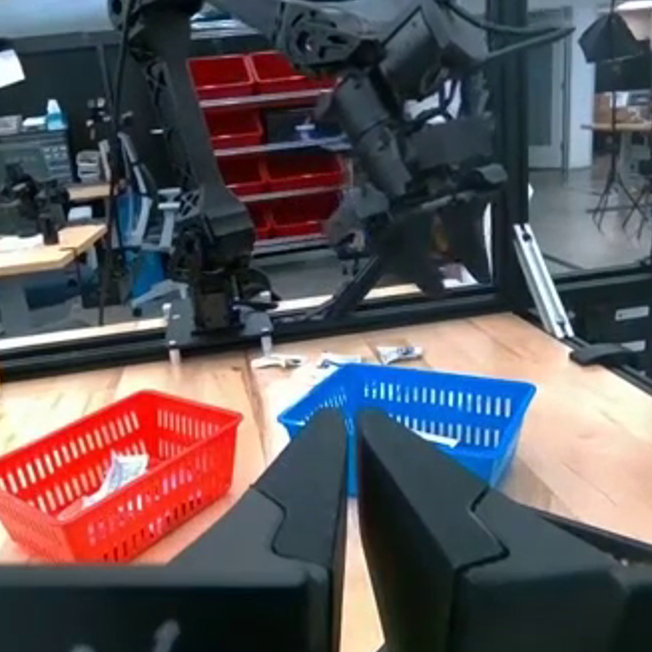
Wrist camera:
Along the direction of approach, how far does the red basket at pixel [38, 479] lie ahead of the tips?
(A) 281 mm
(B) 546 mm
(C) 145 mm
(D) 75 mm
A
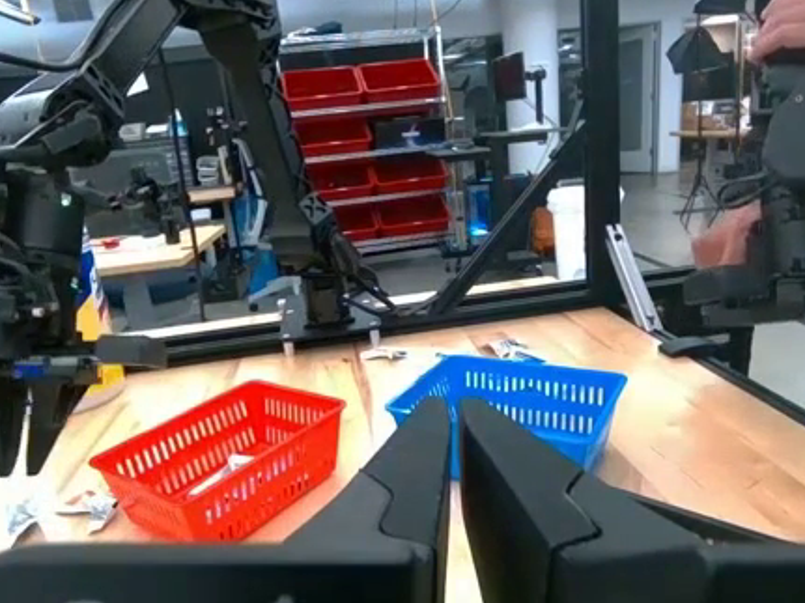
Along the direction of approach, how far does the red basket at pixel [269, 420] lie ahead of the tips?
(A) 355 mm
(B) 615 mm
A
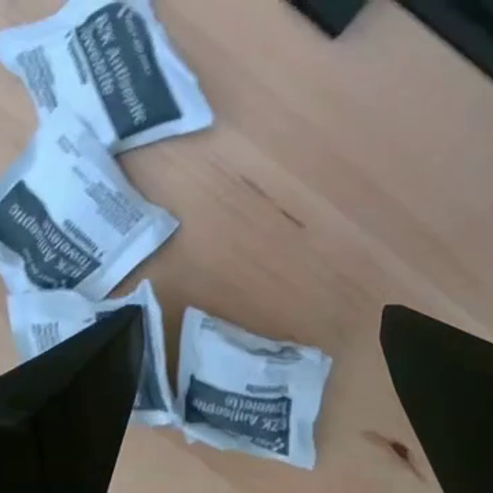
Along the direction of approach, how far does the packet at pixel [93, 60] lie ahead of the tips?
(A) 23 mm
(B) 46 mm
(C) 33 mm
B
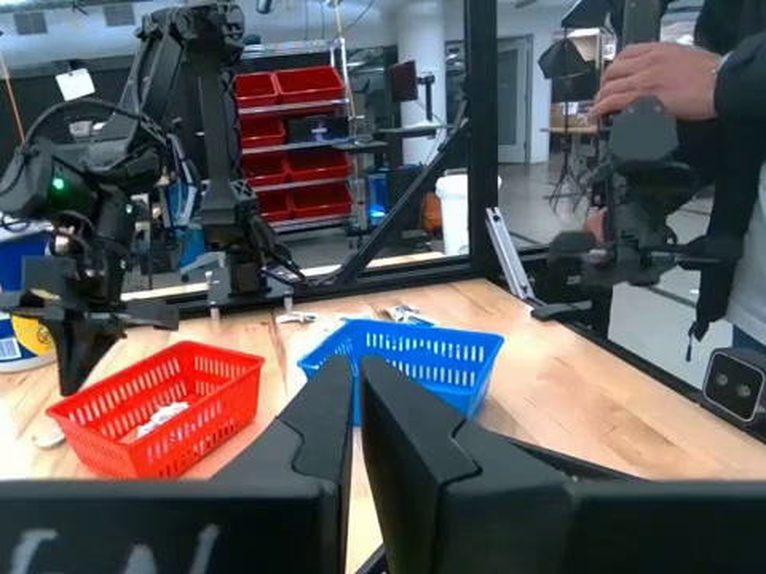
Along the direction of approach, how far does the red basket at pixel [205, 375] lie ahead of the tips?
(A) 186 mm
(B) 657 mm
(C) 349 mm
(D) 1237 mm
C
